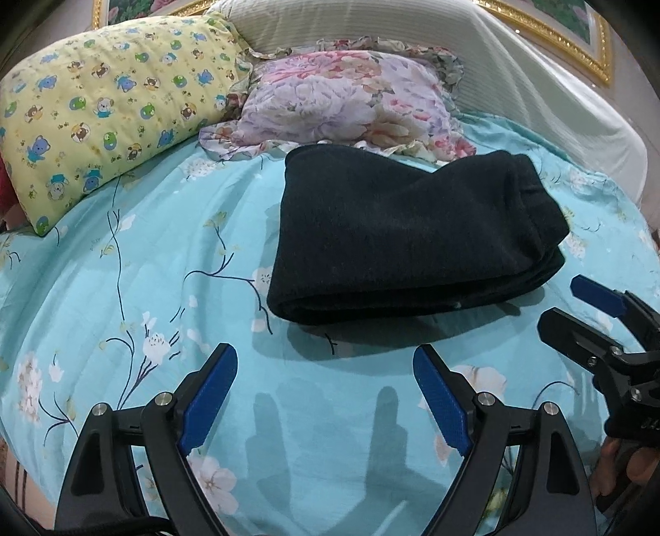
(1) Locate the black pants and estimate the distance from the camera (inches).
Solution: (x=408, y=239), 5.0 inches
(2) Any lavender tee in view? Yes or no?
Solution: no
